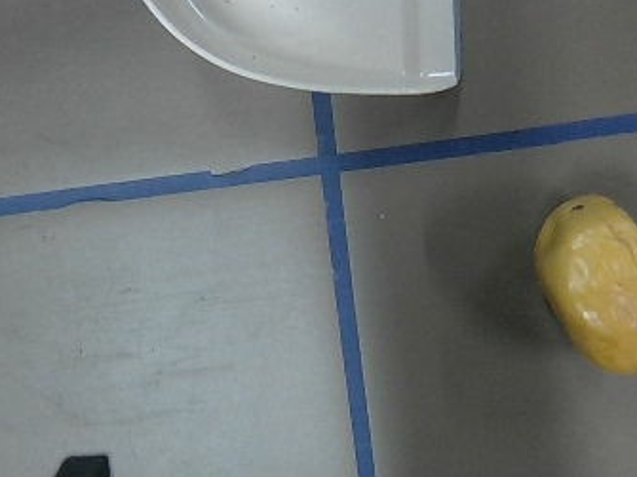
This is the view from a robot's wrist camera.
How far from the camera would you say the potato at (603, 284) is? Use mm. -> 433
Say the depth of pixel (6, 436). Use mm. -> 487
distance the potato at (603, 284) and pixel (251, 232)
Use mm. -> 184
Distance between pixel (242, 303) and pixel (617, 436) please
Use mm. -> 219
If I'm looking through this camera, how far away is pixel (251, 232)? Use mm. -> 480
In the actual world, pixel (154, 92) is how far from pixel (371, 12)? Use mm. -> 122
the depth at pixel (493, 147)? Use mm. -> 477
1000 millimeters — is pixel (154, 92) closer than that to the camera? True or false? -> True.
